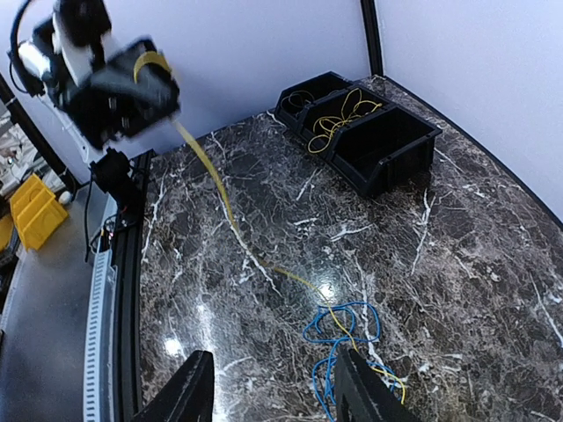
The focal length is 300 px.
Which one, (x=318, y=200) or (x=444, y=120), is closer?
(x=318, y=200)

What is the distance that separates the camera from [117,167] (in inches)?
23.12

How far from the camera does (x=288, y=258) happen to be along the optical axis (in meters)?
0.46

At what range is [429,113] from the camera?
60.7cm

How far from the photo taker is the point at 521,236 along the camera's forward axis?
1.169 feet

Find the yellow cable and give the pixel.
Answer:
(220, 189)

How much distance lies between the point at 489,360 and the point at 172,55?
34.44 inches

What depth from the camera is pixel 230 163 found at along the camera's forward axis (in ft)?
2.21

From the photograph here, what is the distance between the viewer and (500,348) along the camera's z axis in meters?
0.27

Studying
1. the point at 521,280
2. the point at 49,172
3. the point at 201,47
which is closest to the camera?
the point at 521,280

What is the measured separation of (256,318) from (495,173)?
1.589 ft

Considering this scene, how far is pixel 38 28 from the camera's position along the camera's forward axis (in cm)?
19.6

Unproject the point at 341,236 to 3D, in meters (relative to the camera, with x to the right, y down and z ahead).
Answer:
(0.106, 0.039, 0.460)

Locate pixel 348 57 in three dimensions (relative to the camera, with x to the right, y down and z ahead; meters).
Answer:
(0.224, -0.458, 0.798)

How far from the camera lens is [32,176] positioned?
852 millimetres

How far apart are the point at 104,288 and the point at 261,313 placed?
0.33 m

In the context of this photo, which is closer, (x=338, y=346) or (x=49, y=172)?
(x=338, y=346)

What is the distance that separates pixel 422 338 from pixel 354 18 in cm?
81.0

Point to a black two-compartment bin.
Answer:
(414, 132)
